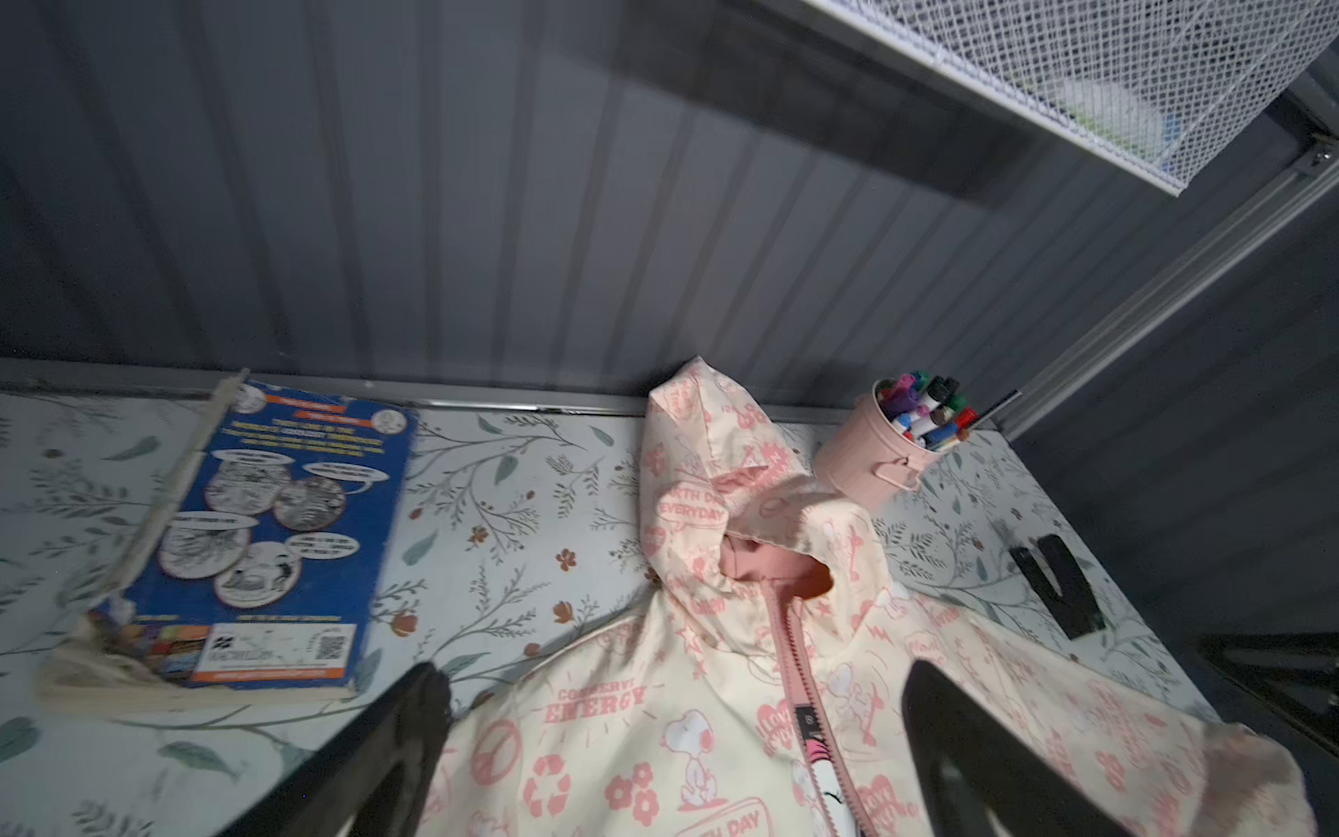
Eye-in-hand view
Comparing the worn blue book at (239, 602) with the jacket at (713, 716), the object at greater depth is the jacket.
